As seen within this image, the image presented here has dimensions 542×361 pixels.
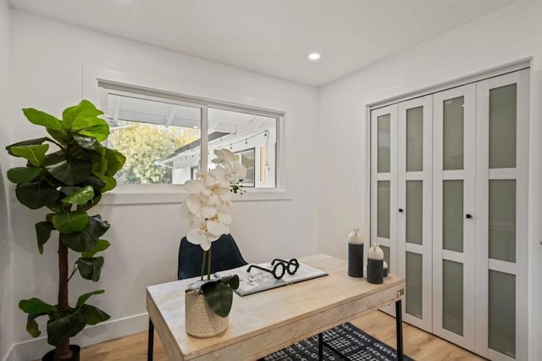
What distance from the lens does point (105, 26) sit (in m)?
2.24

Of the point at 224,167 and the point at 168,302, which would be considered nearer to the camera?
the point at 224,167

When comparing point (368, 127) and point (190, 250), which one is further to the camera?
point (368, 127)

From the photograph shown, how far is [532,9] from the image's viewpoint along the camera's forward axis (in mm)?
1866

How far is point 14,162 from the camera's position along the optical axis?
6.57ft

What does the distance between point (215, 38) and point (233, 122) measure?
93 cm

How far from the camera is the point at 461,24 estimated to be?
2207 millimetres

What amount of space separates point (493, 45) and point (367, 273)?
1.93 meters

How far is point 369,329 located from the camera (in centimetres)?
253

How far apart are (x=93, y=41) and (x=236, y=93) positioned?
1.32m

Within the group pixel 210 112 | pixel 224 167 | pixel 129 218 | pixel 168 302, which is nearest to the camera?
pixel 224 167

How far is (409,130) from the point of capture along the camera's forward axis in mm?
2674

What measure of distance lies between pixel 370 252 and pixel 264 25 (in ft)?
6.22

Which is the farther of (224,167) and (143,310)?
(143,310)

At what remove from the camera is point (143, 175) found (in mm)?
2586

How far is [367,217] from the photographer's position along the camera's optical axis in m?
3.02

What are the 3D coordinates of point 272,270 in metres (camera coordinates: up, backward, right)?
(-0.57, -1.74, 0.01)

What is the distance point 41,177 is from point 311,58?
2.47 m

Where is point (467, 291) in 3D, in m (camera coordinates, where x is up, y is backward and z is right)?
(-0.89, -2.23, 1.59)

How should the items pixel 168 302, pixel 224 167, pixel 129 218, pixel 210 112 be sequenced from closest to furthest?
pixel 224 167 → pixel 168 302 → pixel 129 218 → pixel 210 112

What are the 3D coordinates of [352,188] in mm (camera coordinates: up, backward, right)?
(-92, -3156, 935)

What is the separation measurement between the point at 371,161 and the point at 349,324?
5.47ft

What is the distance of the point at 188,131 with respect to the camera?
9.29ft
